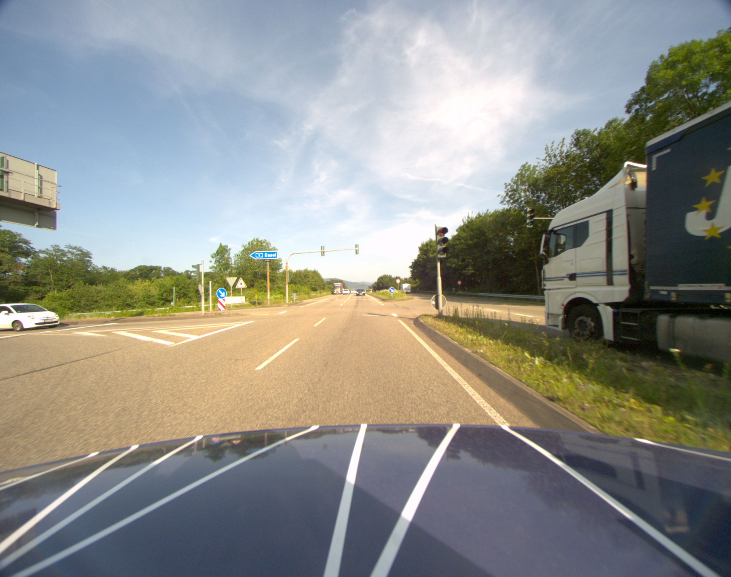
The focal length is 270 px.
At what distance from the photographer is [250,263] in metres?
44.3

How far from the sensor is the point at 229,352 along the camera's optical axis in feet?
24.8

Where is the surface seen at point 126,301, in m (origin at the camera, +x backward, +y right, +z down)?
(-57.10, -50.36, 2.81)

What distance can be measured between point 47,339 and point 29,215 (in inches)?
318

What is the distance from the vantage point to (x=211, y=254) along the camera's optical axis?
40.9 meters

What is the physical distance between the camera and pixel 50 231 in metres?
15.4

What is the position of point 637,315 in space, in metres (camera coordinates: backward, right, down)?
(-5.34, 5.24, 0.53)

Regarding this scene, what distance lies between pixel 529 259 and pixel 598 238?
29010 mm

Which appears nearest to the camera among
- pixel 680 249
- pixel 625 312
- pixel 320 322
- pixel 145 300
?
pixel 680 249

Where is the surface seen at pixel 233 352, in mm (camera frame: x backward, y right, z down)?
(-7607, -3696, 1772)

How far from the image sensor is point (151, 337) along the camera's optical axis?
10735 millimetres

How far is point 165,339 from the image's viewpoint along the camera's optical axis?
33.5ft

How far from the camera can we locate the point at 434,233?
1043 cm

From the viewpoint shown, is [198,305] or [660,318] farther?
[198,305]

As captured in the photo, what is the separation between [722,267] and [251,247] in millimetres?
49162

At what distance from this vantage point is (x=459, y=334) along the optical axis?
7.75 metres

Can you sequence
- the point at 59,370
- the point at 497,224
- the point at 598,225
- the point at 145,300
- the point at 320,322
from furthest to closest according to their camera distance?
the point at 145,300, the point at 497,224, the point at 320,322, the point at 59,370, the point at 598,225

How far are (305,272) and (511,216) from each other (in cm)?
5868

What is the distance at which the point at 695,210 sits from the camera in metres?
4.25

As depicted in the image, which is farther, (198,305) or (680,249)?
(198,305)

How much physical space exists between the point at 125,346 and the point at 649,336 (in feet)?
46.2

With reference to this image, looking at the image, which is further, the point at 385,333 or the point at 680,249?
the point at 385,333

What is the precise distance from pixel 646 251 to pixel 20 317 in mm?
25613
